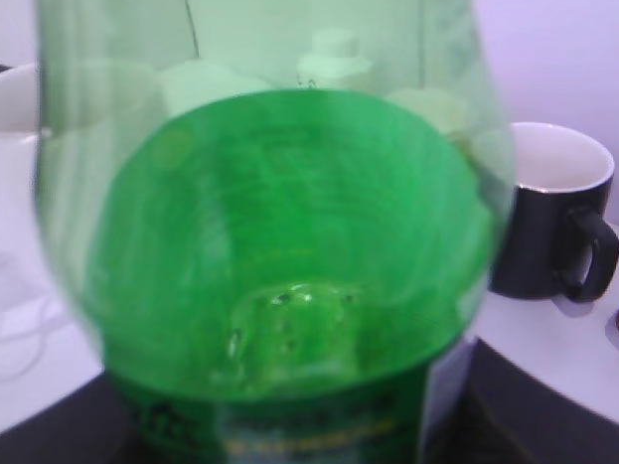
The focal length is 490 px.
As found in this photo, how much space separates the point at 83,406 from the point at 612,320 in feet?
1.27

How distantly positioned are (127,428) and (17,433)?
0.01 m

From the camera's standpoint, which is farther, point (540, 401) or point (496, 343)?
point (496, 343)

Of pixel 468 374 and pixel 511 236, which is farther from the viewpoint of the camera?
pixel 511 236

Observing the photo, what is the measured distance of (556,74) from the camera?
415mm

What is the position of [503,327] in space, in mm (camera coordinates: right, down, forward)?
(143, 70, 365)

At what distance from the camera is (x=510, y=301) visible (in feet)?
1.25

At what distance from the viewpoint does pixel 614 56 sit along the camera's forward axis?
0.38 metres

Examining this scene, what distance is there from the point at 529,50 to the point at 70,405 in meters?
0.45

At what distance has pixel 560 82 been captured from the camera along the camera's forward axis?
0.42 m

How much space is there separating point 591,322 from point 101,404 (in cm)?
37.6

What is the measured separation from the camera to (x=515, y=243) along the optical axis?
1.147 ft

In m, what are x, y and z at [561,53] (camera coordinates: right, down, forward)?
(0.211, -0.150, 0.404)

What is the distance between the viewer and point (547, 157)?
36.7 cm

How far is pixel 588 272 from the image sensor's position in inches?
12.20

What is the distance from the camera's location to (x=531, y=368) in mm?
339
